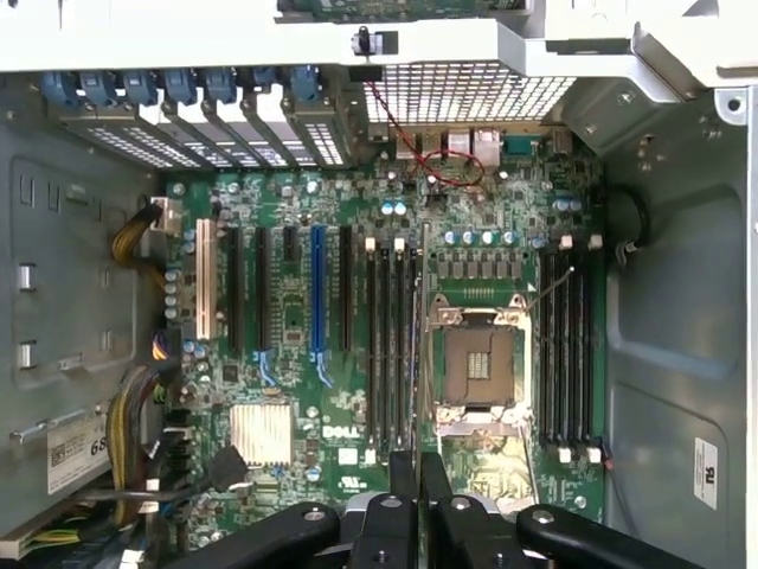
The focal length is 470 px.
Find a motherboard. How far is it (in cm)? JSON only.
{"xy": [361, 314], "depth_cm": 34.3}
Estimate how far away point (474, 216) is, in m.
0.339
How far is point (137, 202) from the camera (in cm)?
32.4
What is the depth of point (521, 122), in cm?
30.2
